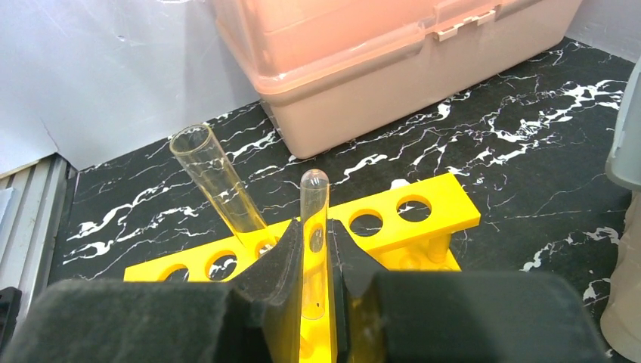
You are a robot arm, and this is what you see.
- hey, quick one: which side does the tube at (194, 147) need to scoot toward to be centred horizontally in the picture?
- Right
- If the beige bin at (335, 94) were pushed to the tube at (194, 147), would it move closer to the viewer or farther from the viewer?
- Closer
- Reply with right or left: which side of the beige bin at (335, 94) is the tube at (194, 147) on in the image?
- Left
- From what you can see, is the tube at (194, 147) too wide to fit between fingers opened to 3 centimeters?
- Nope
